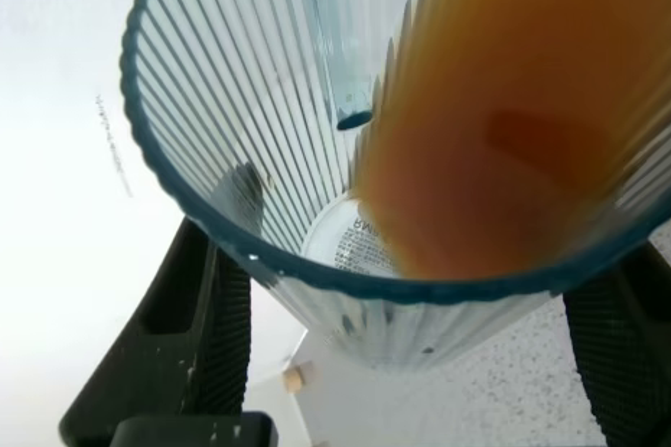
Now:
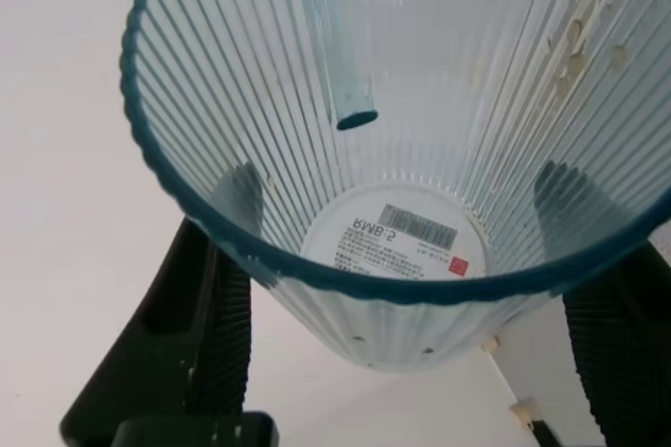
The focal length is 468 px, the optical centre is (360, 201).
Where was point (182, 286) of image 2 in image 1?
on the gripper
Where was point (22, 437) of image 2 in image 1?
out of view
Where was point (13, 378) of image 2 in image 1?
out of view
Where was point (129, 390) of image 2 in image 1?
on the gripper
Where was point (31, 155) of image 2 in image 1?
out of view
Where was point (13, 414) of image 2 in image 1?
out of view
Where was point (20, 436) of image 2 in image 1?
out of view
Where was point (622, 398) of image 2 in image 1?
on the gripper
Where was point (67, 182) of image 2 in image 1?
out of view
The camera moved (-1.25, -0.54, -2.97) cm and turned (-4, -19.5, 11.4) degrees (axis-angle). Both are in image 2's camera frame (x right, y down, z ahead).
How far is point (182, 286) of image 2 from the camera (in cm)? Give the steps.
In image 1: it moves with the camera, so can't triangulate
Estimated depth ≈ 8.5 cm
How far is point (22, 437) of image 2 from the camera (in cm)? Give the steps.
In image 1: out of view, so can't triangulate
Estimated depth ≈ 62.5 cm
